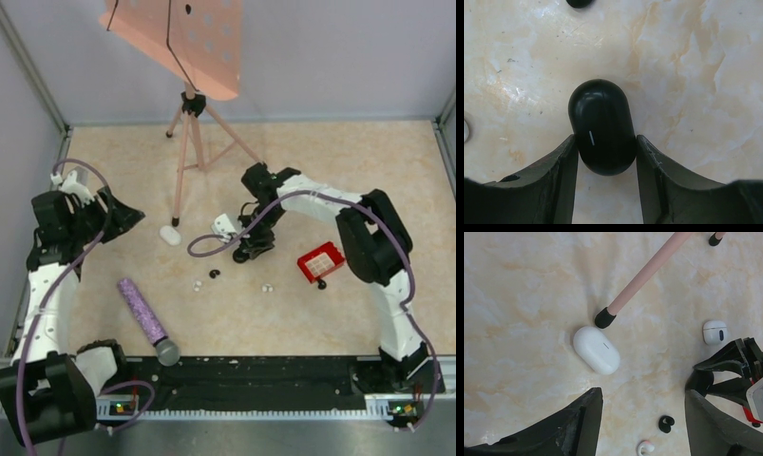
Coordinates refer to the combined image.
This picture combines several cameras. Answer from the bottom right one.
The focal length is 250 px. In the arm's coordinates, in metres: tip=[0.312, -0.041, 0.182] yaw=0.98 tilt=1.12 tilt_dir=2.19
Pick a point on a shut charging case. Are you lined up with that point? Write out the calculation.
Shut charging case: at (596, 349)
Spot straight below the gripper: (555, 395)
Error right in the picture ≈ 0.037 m
Error up in the picture ≈ 0.054 m
Picture right, in the arm's axes = (cos(yaw), sin(yaw)) = (cos(0.98), sin(0.98)) = (0.557, 0.830)
Picture up, in the arm's axes = (-sin(yaw), cos(yaw)) = (-0.830, 0.557)
Move = error right * picture right + error up * picture up = 0.037 * (0.557, 0.830) + 0.054 * (-0.830, 0.557) = (-0.024, 0.061) m
Target = tip + move = (0.312, -0.041) + (-0.024, 0.061) = (0.288, 0.020) m
Length of the move = sqrt((-0.024)^2 + 0.061^2) = 0.066 m
Lined up (within 0.02 m)? 0.066 >= 0.02, so no
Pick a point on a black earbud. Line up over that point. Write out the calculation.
Black earbud: at (666, 424)
Spot straight below the gripper: (555, 395)
Error right in the picture ≈ 0.167 m
Error up in the picture ≈ -0.043 m
Picture right, in the arm's axes = (cos(yaw), sin(yaw)) = (cos(0.98), sin(0.98)) = (0.557, 0.830)
Picture up, in the arm's axes = (-sin(yaw), cos(yaw)) = (-0.830, 0.557)
Move = error right * picture right + error up * picture up = 0.167 * (0.557, 0.830) + (-0.043) * (-0.830, 0.557) = (0.129, 0.115) m
Target = tip + move = (0.312, -0.041) + (0.129, 0.115) = (0.441, 0.074) m
Length of the move = sqrt(0.129^2 + 0.115^2) = 0.173 m
Lined up before moving (within 0.02 m)? 0.173 >= 0.02, so no
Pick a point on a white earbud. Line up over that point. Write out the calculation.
White earbud: at (645, 450)
Spot straight below the gripper: (555, 395)
Error right in the picture ≈ 0.130 m
Error up in the picture ≈ -0.077 m
Picture right, in the arm's axes = (cos(yaw), sin(yaw)) = (cos(0.98), sin(0.98)) = (0.557, 0.830)
Picture up, in the arm's axes = (-sin(yaw), cos(yaw)) = (-0.830, 0.557)
Move = error right * picture right + error up * picture up = 0.130 * (0.557, 0.830) + (-0.077) * (-0.830, 0.557) = (0.136, 0.065) m
Target = tip + move = (0.312, -0.041) + (0.136, 0.065) = (0.448, 0.024) m
Length of the move = sqrt(0.136^2 + 0.065^2) = 0.151 m
Lined up before moving (within 0.02 m)? 0.151 >= 0.02, so no
